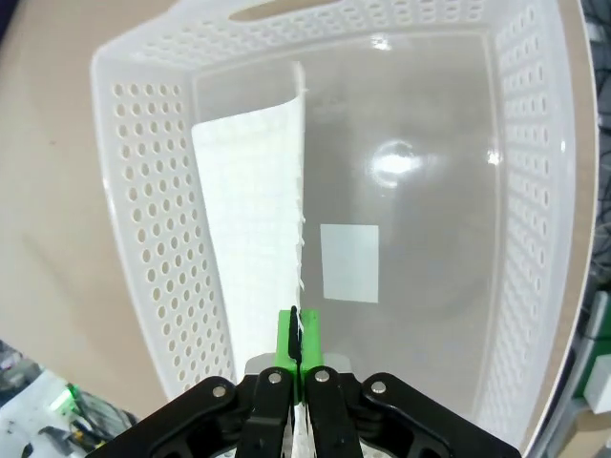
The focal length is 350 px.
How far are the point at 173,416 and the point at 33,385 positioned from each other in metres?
0.97

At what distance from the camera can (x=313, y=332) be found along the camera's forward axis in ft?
0.40

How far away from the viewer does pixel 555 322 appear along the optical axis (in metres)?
0.11

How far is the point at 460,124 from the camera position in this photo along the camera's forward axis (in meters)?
0.17

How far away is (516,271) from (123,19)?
0.33m

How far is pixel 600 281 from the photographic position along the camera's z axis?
837 millimetres

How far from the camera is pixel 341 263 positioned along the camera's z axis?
0.21m

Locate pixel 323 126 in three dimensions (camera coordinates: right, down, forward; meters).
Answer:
(0.010, -0.064, 0.191)

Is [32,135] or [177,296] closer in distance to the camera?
[177,296]

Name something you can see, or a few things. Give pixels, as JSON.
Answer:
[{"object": "white mesh basket", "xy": [154, 191]}]

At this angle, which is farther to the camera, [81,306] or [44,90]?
[81,306]

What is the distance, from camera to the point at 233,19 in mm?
134

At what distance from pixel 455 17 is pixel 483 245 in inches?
4.94

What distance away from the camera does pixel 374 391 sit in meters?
0.09

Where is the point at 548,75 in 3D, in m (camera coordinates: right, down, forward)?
(0.087, -0.058, 0.092)

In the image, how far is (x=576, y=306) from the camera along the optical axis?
0.560 feet

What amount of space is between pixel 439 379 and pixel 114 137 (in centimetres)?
25.1

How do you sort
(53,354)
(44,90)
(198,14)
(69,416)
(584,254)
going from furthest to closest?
(69,416), (53,354), (44,90), (584,254), (198,14)
